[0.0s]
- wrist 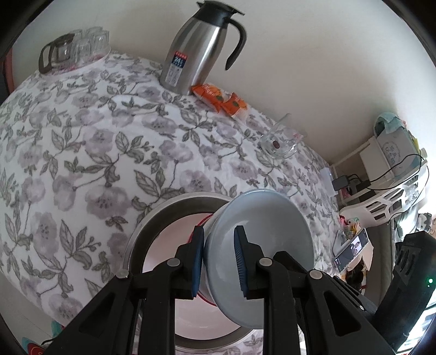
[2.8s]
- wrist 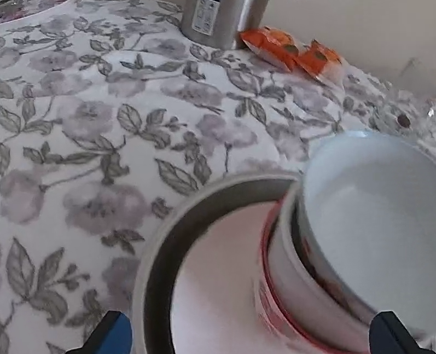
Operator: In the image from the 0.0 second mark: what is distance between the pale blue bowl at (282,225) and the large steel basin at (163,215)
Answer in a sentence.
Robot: The distance of the pale blue bowl at (282,225) from the large steel basin at (163,215) is about 135 millimetres.
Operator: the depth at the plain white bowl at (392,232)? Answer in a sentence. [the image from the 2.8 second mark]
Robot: The range from the camera to the plain white bowl at (392,232) is 166 millimetres.
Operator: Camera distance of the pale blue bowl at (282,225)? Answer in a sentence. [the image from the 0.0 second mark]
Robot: The camera sees the pale blue bowl at (282,225) at a depth of 145 millimetres.
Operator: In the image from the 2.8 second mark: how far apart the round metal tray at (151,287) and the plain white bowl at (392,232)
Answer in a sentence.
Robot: The vector from the round metal tray at (151,287) to the plain white bowl at (392,232) has a length of 141 millimetres.
